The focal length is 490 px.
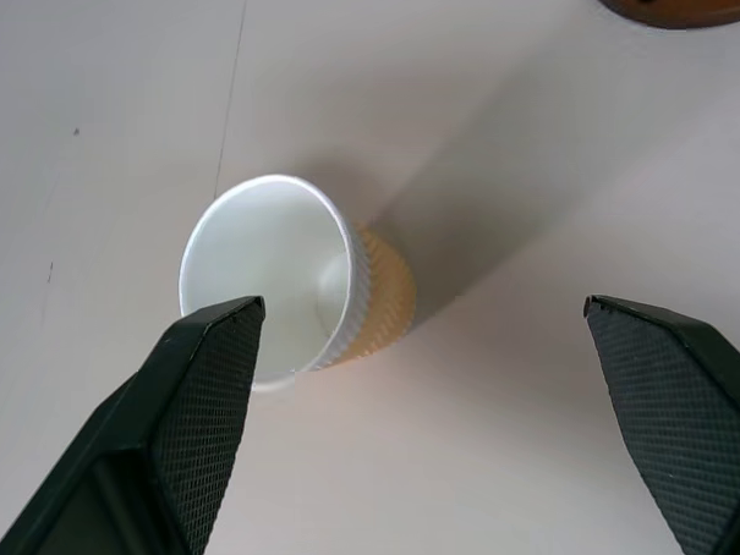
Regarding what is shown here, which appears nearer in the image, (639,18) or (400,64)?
(639,18)

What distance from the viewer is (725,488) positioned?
0.205 feet

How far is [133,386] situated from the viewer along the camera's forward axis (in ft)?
0.212

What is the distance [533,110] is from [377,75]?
85mm

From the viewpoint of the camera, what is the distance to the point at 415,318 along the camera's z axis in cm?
23.7

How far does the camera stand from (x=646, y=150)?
0.197m

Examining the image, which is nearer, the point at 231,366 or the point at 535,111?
the point at 231,366

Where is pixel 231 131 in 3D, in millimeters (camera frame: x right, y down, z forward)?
(-85, -90, 295)

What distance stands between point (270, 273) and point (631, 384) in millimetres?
154

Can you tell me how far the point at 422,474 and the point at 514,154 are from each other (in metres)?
0.158

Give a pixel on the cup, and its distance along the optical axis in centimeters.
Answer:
(300, 286), 22.7 centimeters

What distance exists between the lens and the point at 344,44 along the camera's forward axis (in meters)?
0.263

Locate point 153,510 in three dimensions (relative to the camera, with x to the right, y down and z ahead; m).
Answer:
(-0.028, 0.030, 0.061)

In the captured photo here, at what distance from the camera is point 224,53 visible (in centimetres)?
30.0

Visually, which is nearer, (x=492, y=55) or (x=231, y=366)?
(x=231, y=366)

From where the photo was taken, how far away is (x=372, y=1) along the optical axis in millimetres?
257

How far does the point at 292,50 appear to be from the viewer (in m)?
0.278

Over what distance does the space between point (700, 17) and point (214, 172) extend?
0.256 metres
